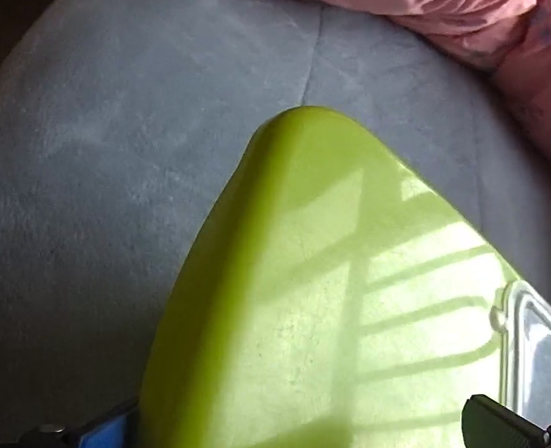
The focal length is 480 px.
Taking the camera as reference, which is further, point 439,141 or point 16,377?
point 439,141

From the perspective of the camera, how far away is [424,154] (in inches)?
21.01

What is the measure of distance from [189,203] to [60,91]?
0.396 ft

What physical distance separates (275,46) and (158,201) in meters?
0.227

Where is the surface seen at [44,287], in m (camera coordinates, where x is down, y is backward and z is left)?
(0.032, -0.239, 0.129)

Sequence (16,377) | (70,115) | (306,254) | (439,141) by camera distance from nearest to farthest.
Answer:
(306,254)
(16,377)
(70,115)
(439,141)

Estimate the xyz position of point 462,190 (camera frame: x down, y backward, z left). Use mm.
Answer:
(-45, -553, -230)

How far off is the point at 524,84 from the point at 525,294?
55.7 centimetres

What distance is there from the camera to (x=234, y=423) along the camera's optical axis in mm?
125

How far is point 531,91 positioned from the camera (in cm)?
67.1

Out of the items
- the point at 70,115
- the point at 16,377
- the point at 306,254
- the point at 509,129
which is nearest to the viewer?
the point at 306,254

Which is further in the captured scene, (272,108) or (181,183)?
(272,108)

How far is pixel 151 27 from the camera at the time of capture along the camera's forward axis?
355 mm

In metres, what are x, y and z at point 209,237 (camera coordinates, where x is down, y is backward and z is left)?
(0.005, -0.165, 0.023)

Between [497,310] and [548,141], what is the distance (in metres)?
0.637

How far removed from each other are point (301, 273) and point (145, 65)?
0.821ft

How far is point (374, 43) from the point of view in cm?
57.1

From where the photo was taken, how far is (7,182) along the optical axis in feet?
0.813

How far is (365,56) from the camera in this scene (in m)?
0.545

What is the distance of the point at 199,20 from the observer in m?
0.392

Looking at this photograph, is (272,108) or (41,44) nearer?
(41,44)

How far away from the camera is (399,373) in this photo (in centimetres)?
15.8

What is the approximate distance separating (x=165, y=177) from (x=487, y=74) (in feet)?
2.089
